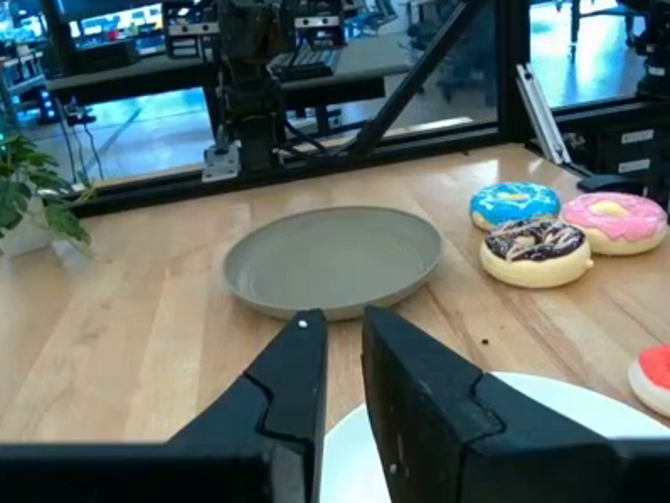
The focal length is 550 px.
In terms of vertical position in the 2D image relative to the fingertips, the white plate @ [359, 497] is further down.
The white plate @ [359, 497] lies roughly 195 mm from the fingertips.
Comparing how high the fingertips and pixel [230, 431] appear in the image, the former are higher.
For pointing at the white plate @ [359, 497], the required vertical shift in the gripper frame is down.
